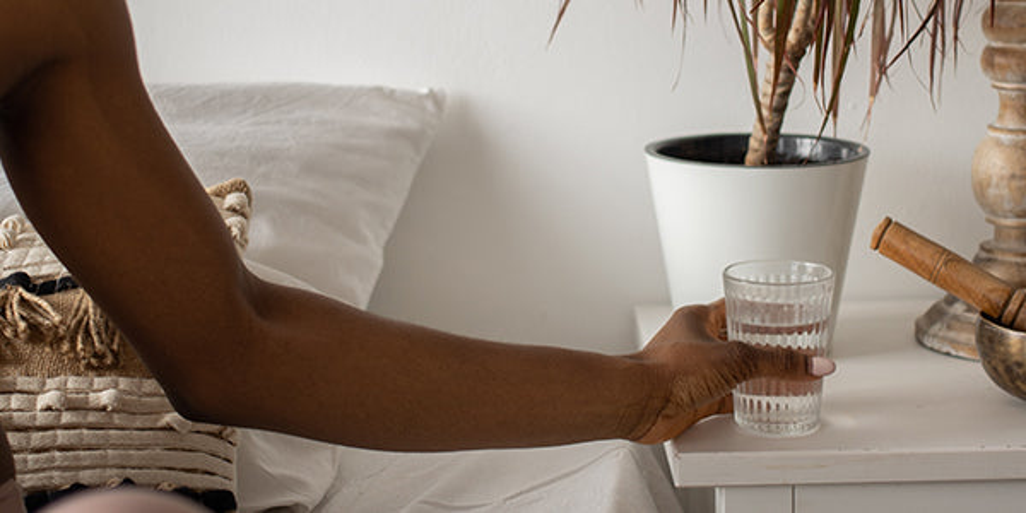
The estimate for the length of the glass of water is 0.4 ft.
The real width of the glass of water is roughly 0.2 ft.
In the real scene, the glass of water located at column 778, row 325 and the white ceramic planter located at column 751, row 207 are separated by 0.6 ft, point to point.
